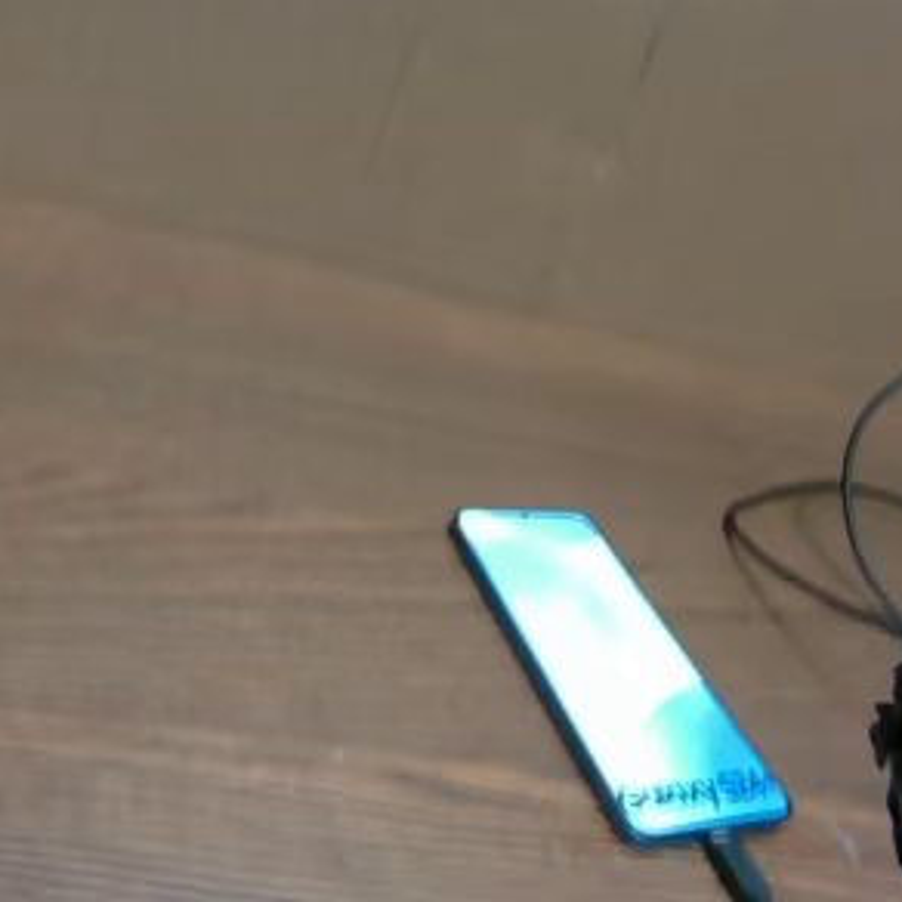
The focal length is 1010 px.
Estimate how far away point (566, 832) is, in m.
0.32
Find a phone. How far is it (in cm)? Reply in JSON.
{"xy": [674, 767], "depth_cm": 35.2}
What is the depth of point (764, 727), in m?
0.40
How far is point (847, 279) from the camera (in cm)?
72.1
